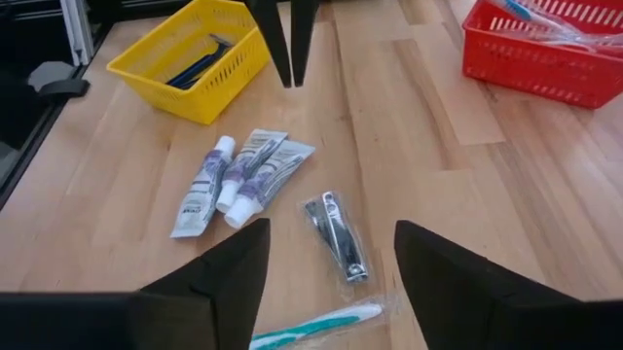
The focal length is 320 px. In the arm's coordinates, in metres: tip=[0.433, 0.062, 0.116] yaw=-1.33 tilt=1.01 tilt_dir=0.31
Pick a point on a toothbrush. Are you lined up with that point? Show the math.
Toothbrush: at (311, 327)
Spot straight below the gripper: (344, 314)
Offset right in the picture ≈ -0.020 m
Offset up in the picture ≈ -0.007 m
Picture right, in the arm's axes = (cos(yaw), sin(yaw)) = (cos(-1.33), sin(-1.33)) = (0.238, -0.971)
Picture up, in the arm's axes = (-sin(yaw), cos(yaw)) = (0.971, 0.238)
Move = offset right × picture right + offset up × picture up = -0.020 × (0.238, -0.971) + (-0.007) × (0.971, 0.238) = (-0.012, 0.018) m
Goal = tip + move = (0.433, 0.062) + (-0.012, 0.018) = (0.421, 0.080) m
Distance to move = √((-0.012)² + 0.018²) = 0.022 m
Lined up (within 0.02 m)? 0.022 ≥ 0.02, so no
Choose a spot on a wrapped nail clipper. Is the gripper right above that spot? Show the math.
Wrapped nail clipper: at (337, 238)
Spot straight below the gripper: (344, 314)
Offset right in the picture ≈ -0.002 m
Offset up in the picture ≈ 0.055 m
Picture right, in the arm's axes = (cos(yaw), sin(yaw)) = (cos(-1.33), sin(-1.33)) = (0.238, -0.971)
Picture up, in the arm's axes = (-sin(yaw), cos(yaw)) = (0.971, 0.238)
Move = offset right × picture right + offset up × picture up = -0.002 × (0.238, -0.971) + 0.055 × (0.971, 0.238) = (0.053, 0.015) m
Goal = tip + move = (0.433, 0.062) + (0.053, 0.015) = (0.486, 0.077) m
Distance to move = √(0.053² + 0.015²) = 0.055 m
Lined up (within 0.02 m)? 0.055 ≥ 0.02, so no
